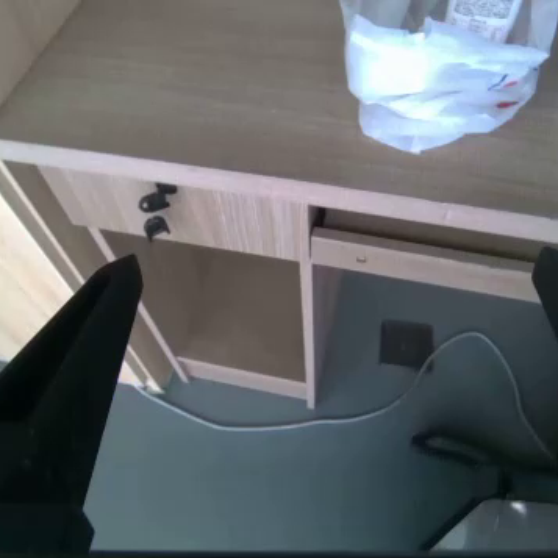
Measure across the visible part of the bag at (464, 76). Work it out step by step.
Real size ≈ 16.6 cm
Edge pixels: (347, 76), (536, 76)
Size in pixels = 536 - 347 = 189 px
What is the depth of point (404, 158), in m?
0.446
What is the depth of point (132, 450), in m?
1.012
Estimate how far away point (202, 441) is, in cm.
101.6
